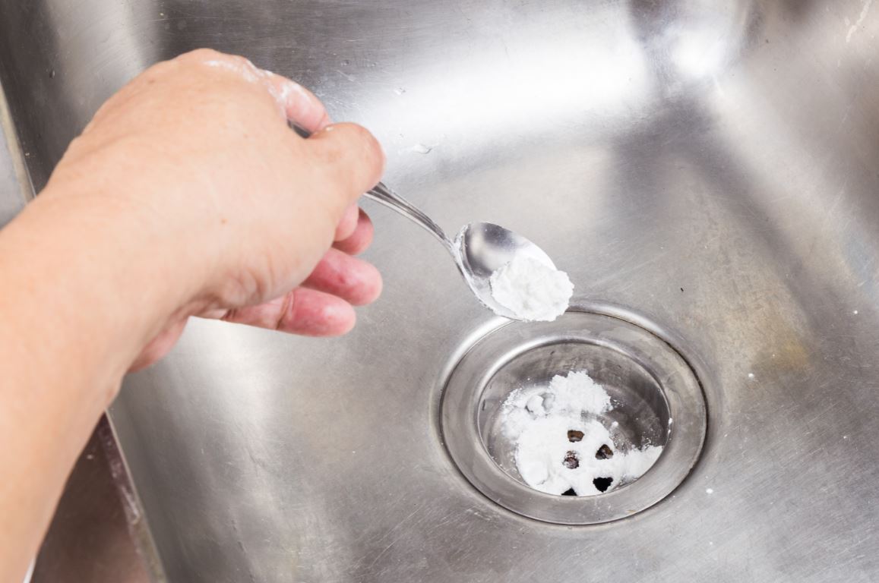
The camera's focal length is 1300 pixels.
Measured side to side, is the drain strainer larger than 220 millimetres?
no

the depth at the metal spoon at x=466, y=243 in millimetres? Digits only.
502

